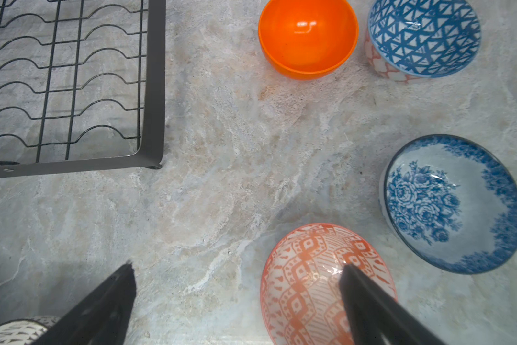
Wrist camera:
**Question:** vertical offset, wrist-cam image, gripper line to the patterned bowl at (303, 278)
**Answer:** The vertical component of the patterned bowl at (303, 278)'s offset from the gripper axis, in the wrist image, is 13.3 cm down.

**Question:** Compute the up-down displacement of the dish rack at (156, 69) from the gripper's pointing axis in the gripper's frame.
**Answer:** Relative to where the jaws point in the wrist view, the dish rack at (156, 69) is 5.5 cm up.

**Question:** What lateral offset separates the dish rack at (156, 69) from the gripper's fingertips?
**Answer:** Lining my fingers up with the dish rack at (156, 69) takes a sideways move of 9.2 cm to the left.

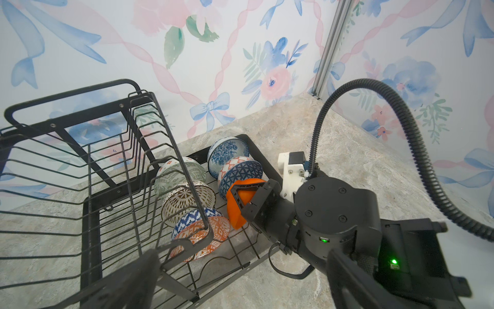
**Question:** What lateral offset separates the grey-green patterned bowl at (176, 176) from the gripper's fingertips?
**Answer:** Lining my fingers up with the grey-green patterned bowl at (176, 176) takes a sideways move of 13.9 cm to the left.

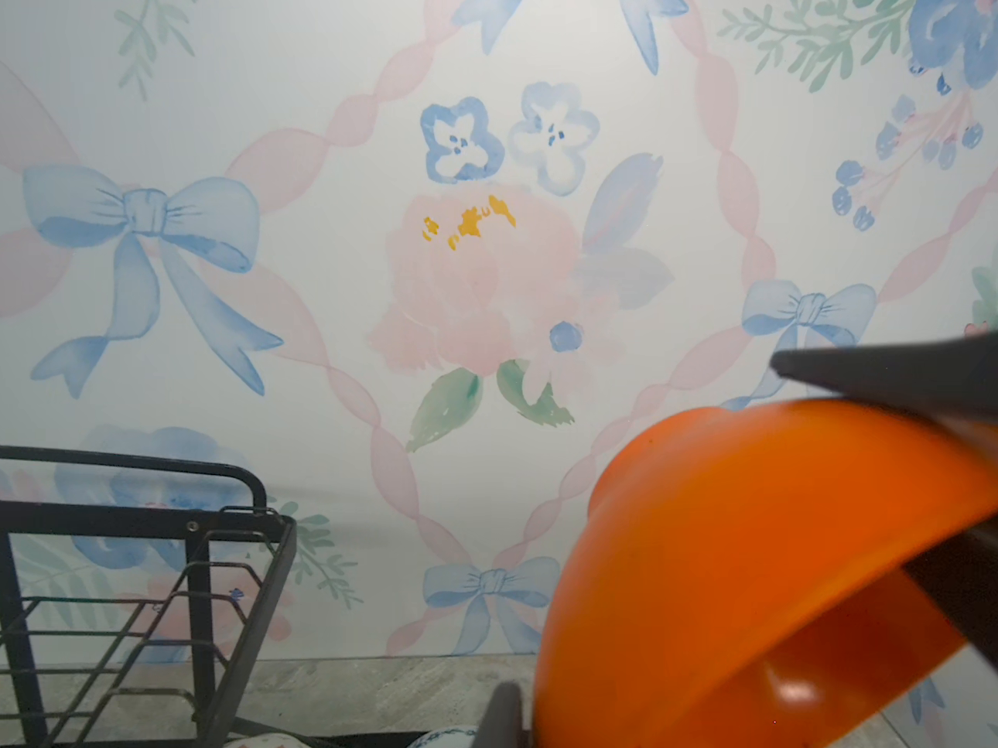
**Question:** What lateral offset separates the glossy orange bowl at (749, 577) from the gripper's fingertips?
**Answer:** Lining my fingers up with the glossy orange bowl at (749, 577) takes a sideways move of 2.4 cm to the right.

